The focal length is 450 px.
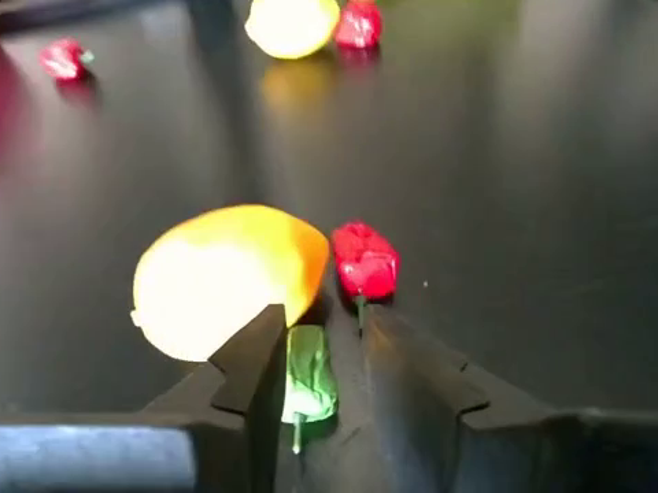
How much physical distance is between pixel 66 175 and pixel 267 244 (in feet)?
0.650

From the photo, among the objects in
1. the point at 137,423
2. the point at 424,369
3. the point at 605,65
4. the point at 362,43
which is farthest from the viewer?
the point at 362,43

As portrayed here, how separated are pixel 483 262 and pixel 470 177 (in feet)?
0.193

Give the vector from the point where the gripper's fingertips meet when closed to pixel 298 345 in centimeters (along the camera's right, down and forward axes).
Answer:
(-1.2, 1.8, 5.8)

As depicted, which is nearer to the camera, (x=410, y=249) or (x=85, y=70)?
(x=410, y=249)

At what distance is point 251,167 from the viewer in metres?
0.270

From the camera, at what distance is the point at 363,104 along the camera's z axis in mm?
305

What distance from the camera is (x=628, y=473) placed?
0.124ft

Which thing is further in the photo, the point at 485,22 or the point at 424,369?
the point at 485,22

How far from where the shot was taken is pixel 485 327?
190mm

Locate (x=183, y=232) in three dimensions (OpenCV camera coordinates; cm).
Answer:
(-5.6, -0.6, 16.6)

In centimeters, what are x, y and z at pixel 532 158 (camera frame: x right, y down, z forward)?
(11.2, -4.9, 25.7)

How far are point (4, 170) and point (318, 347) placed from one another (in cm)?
27.1

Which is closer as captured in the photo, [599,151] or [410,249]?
[410,249]

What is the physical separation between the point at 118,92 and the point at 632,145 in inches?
13.98

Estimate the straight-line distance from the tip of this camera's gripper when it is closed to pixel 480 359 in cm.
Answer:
9.7

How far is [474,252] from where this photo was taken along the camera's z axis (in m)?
0.217

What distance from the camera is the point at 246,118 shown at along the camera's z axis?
1.002 ft

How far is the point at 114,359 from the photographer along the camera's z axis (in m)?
0.191

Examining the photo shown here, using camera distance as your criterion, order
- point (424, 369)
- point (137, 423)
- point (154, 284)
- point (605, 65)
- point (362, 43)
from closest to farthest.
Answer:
1. point (137, 423)
2. point (424, 369)
3. point (154, 284)
4. point (605, 65)
5. point (362, 43)

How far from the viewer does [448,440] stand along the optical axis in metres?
0.064

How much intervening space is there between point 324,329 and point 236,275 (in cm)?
5.6

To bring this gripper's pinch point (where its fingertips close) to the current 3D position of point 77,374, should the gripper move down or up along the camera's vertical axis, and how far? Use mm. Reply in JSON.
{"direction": "down", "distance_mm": 37}

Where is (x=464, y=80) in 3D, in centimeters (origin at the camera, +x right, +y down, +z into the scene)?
(9.2, -11.4, 31.4)

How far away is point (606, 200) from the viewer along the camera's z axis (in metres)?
0.232

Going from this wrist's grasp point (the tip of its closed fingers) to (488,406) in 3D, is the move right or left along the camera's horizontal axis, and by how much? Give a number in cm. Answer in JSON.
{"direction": "right", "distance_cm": 2.2}

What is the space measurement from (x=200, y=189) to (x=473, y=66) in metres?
0.212
